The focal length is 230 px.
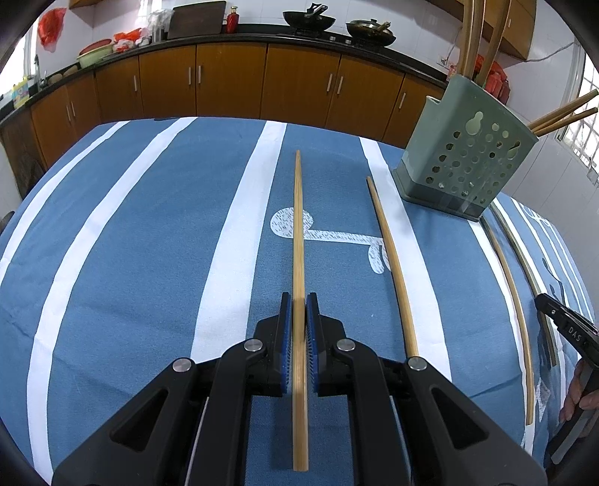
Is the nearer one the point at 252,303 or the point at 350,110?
the point at 252,303

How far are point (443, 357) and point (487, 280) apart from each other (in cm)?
11.2

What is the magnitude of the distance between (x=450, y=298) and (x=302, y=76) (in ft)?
4.154

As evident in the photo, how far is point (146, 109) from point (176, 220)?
145.8 cm

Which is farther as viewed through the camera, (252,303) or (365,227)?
(365,227)

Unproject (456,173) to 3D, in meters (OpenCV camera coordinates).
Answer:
(0.164, -0.072, 0.191)

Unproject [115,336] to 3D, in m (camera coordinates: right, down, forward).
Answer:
(-0.108, 0.055, 0.095)

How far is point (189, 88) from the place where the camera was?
0.982 metres

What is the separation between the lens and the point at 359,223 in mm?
188

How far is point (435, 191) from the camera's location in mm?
214

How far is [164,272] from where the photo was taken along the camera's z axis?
13.0 centimetres

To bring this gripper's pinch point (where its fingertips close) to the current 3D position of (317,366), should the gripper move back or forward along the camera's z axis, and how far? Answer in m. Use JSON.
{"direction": "back", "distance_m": 0.064}

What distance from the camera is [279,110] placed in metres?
1.160

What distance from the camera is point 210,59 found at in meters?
0.869

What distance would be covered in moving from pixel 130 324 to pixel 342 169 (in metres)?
0.238

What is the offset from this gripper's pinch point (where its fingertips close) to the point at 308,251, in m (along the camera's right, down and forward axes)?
(0.007, -0.028, 0.030)

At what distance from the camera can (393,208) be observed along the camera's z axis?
0.697 feet

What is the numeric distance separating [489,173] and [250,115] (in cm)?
128.7

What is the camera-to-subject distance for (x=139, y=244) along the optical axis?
0.138m

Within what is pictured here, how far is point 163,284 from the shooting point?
12.4cm

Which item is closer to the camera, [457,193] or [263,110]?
[457,193]

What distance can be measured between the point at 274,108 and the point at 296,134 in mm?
1081

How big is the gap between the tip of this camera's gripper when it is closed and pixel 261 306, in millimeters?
21

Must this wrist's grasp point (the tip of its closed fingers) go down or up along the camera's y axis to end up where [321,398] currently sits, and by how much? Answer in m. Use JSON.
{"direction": "down", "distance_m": 0.046}

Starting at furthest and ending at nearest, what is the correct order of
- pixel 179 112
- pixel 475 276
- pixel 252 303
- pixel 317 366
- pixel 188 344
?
pixel 179 112 > pixel 475 276 > pixel 252 303 > pixel 188 344 > pixel 317 366

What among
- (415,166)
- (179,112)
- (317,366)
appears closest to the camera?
(317,366)

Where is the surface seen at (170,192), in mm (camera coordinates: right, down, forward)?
(-112, -44, 176)
